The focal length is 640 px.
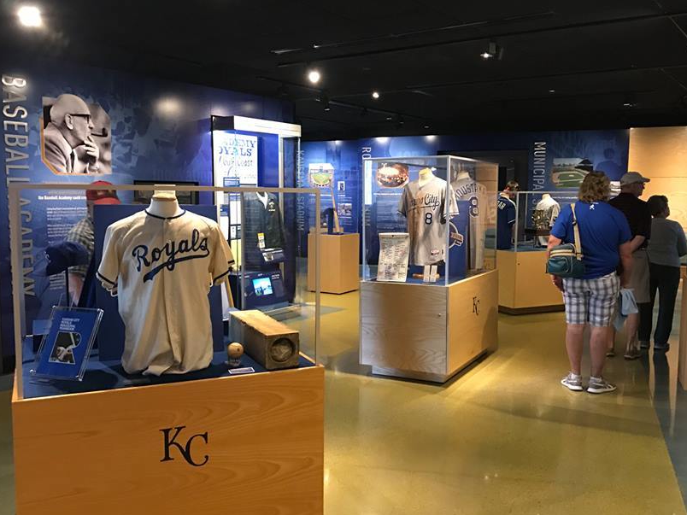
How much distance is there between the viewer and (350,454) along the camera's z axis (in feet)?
12.2

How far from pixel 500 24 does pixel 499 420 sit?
3.07 m

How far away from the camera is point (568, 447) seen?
12.4ft

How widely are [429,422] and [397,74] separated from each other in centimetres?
436

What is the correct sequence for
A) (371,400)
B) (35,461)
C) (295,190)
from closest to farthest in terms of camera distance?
1. (35,461)
2. (295,190)
3. (371,400)

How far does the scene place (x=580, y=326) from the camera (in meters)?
4.70

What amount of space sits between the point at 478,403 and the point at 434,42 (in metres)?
3.19

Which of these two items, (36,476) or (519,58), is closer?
(36,476)

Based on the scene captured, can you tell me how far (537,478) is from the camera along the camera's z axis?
337cm

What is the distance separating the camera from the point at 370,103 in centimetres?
964

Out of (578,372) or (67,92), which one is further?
(67,92)

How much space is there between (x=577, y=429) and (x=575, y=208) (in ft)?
5.14

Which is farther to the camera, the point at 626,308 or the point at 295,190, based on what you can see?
the point at 626,308

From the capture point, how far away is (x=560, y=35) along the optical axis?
17.8 ft

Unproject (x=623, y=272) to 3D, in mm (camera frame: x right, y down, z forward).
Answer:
(2096, 109, 4707)

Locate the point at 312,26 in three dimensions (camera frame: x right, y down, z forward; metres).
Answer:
(-0.25, -1.85, 5.12)

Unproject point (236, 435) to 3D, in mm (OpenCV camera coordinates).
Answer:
(-427, 708, 2545)

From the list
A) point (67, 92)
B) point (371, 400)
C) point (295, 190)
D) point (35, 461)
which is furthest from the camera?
point (67, 92)

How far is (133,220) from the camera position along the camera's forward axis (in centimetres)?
251

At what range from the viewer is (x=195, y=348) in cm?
257

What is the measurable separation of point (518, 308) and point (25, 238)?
18.2 feet

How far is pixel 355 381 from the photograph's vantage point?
17.0 feet

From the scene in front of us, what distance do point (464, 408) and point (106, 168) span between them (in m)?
3.97
